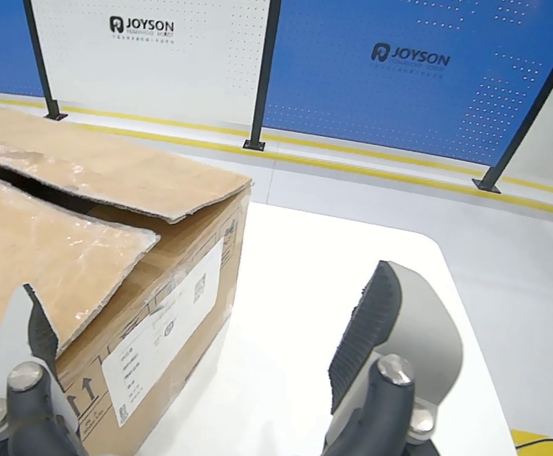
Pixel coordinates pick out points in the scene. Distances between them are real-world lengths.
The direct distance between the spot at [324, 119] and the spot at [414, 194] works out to 694 mm.
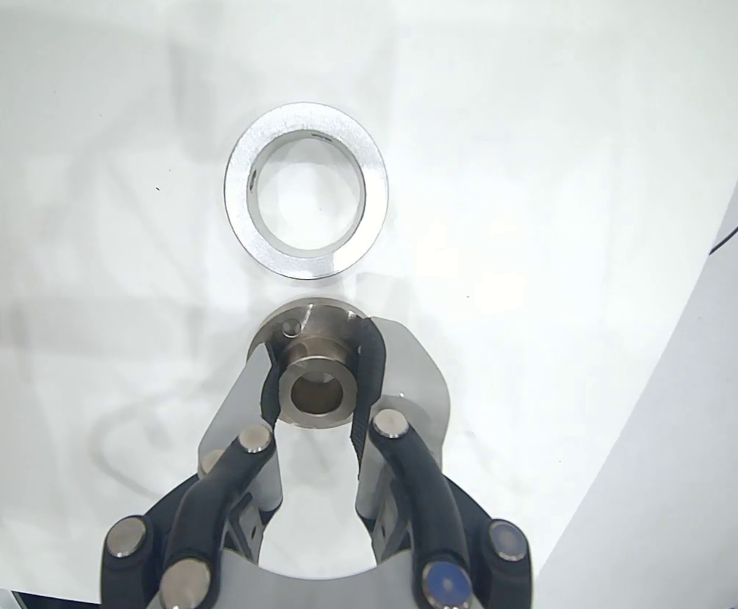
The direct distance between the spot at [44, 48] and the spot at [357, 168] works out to 111 mm.
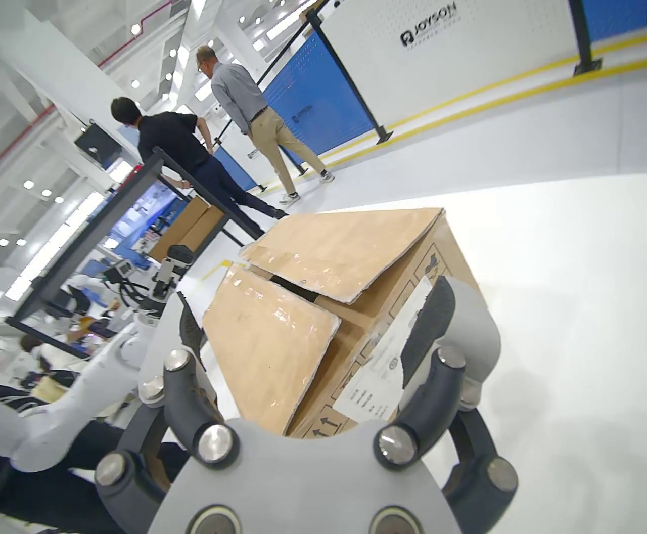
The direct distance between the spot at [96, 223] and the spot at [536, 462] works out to 1156 mm.
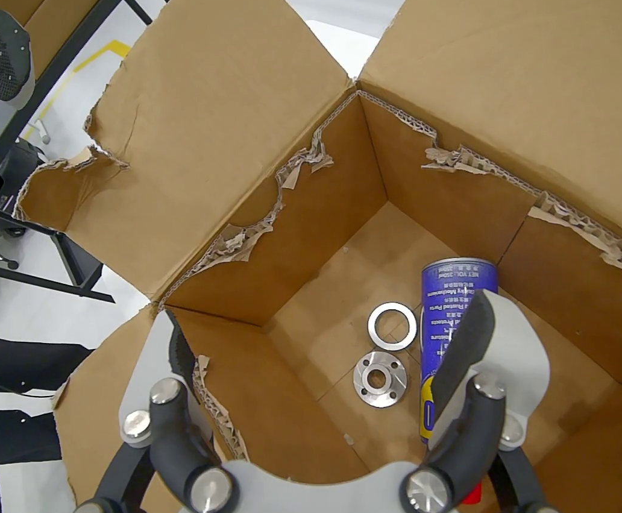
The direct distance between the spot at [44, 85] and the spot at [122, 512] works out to 779 mm.
